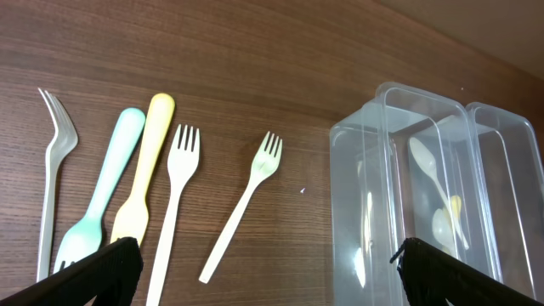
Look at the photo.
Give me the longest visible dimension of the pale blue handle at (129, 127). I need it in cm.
10.1 cm
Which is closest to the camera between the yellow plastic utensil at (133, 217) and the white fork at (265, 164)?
The yellow plastic utensil
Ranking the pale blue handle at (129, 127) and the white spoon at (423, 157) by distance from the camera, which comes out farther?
The white spoon
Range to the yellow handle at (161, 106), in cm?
26.3 cm
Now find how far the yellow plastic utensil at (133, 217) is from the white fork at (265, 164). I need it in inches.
5.2 in
